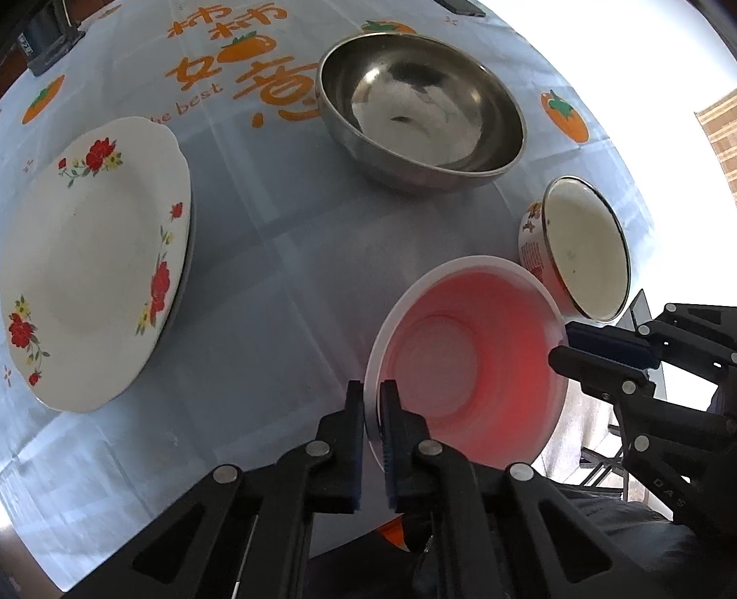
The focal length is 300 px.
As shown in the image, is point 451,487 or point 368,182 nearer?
point 451,487

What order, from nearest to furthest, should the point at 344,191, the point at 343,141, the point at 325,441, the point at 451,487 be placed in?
the point at 451,487, the point at 325,441, the point at 343,141, the point at 344,191

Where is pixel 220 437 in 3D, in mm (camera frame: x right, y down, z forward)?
(-86, 79, 144)

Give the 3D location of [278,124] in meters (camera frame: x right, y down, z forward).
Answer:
(-0.063, -0.123, 0.176)

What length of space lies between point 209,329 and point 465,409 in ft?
0.520

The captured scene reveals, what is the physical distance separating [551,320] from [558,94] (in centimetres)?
34.3

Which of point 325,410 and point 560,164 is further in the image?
point 560,164

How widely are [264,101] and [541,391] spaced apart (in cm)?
26.5

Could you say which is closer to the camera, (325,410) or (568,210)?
(325,410)

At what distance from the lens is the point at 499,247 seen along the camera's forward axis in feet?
0.643

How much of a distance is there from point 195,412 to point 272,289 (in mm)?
86

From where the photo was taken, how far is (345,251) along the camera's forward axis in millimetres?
173

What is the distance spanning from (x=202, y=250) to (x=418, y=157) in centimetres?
14.6

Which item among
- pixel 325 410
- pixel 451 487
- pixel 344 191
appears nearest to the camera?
pixel 451 487

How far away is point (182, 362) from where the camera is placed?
0.476 feet

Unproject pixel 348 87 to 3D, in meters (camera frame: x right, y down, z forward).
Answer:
(-0.012, -0.130, 0.148)

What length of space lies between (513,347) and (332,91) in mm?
178

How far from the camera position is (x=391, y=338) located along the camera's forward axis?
11.5cm

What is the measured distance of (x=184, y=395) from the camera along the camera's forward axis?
0.143 meters

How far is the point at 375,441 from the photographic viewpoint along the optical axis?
0.105m

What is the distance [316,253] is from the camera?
0.557 feet

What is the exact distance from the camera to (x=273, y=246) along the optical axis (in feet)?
0.542

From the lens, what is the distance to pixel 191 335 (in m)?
0.149
